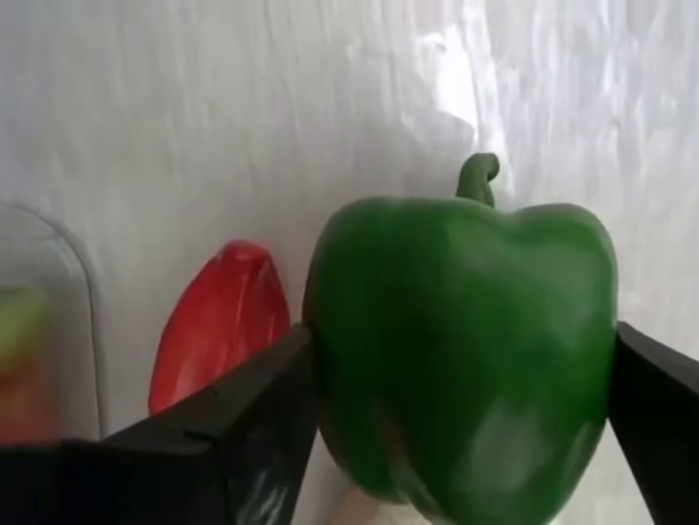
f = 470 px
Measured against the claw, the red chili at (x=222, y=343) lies left.
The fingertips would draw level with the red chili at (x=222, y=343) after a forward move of 0.020 m.
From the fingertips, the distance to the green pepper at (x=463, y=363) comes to 0.028 m.
